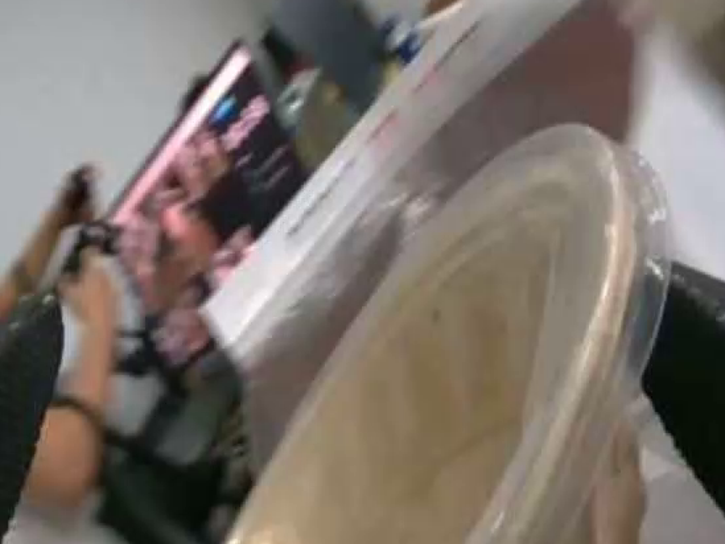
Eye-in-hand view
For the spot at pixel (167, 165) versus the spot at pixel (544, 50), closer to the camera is the spot at pixel (544, 50).
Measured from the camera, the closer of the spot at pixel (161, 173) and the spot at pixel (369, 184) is the spot at pixel (369, 184).
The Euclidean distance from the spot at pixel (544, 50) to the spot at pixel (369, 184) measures 0.10 meters.
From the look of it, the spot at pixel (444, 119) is 0.35 meters from the camera.
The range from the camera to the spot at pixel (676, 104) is 0.30 meters.
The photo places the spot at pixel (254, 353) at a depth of 0.36 meters.
